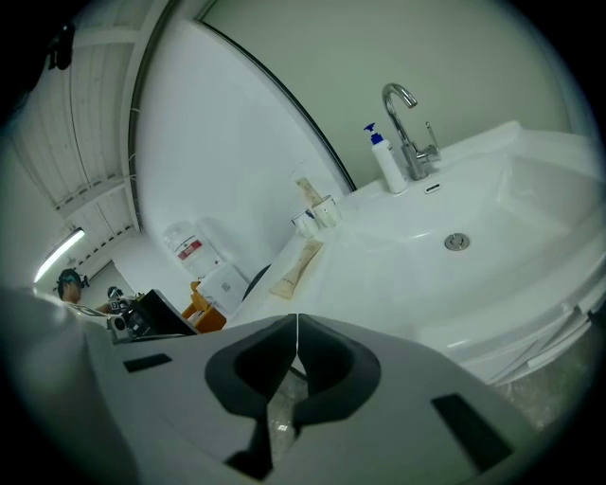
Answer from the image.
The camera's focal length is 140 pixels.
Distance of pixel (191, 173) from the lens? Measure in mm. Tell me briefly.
The estimated depth of pixel (191, 173) from the camera is 737mm.
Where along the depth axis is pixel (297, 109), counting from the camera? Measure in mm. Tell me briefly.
The camera depth at pixel (297, 109) is 496mm.
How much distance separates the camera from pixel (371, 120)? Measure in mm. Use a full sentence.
Seen from the camera, pixel (371, 120) lies at a depth of 434mm.
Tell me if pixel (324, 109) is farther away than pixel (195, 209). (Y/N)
N.
